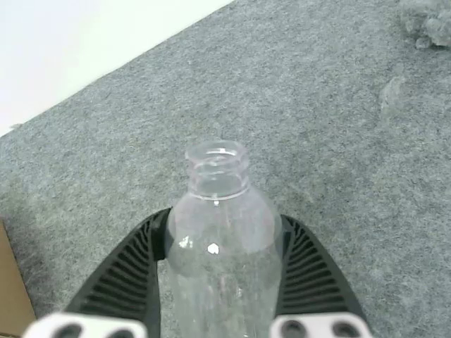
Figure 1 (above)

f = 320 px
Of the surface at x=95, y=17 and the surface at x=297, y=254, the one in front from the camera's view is the surface at x=297, y=254.
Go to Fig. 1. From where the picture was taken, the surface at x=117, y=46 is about 419 millimetres away.
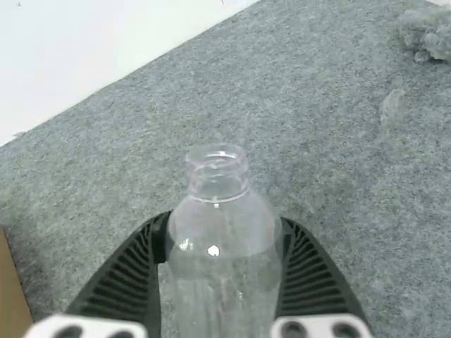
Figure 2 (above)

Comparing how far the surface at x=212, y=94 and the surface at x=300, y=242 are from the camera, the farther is the surface at x=212, y=94.
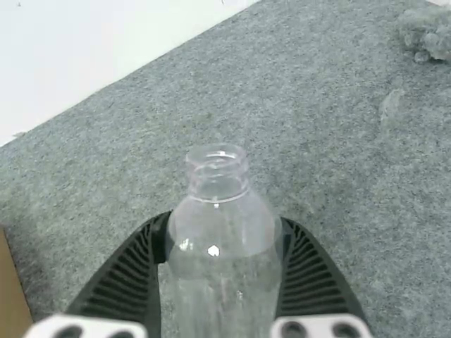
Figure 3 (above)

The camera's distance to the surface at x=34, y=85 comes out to 412 millimetres.
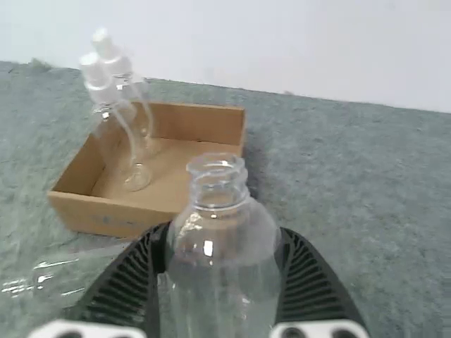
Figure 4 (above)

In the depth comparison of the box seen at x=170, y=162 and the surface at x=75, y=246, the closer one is the surface at x=75, y=246.
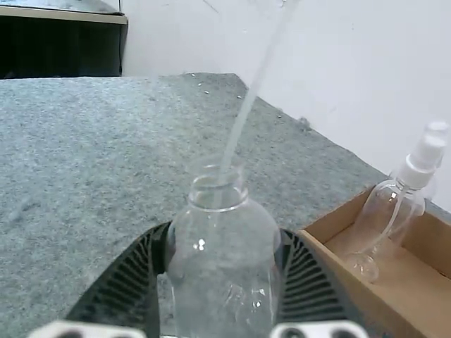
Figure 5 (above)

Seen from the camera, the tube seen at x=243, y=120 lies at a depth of 571 millimetres.
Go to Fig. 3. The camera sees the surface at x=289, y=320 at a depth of 77 millimetres.
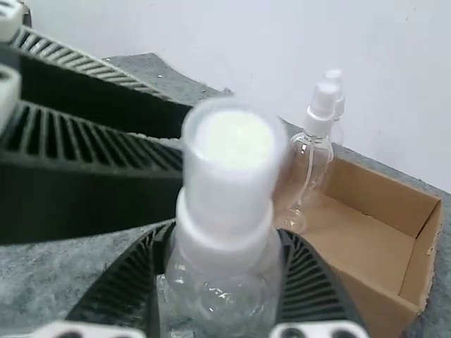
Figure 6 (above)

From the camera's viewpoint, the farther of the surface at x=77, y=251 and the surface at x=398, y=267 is the surface at x=398, y=267.
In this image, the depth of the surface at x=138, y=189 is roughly 85 millimetres.
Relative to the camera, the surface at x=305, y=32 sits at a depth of 510 millimetres.
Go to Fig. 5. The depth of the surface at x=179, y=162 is 411 millimetres.
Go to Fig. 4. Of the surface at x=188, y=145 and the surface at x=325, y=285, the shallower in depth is the surface at x=325, y=285.
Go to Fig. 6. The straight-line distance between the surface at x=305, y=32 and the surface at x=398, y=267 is 376 millimetres.
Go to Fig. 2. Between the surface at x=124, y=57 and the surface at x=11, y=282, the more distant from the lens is the surface at x=124, y=57.
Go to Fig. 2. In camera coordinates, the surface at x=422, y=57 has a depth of 311 millimetres.
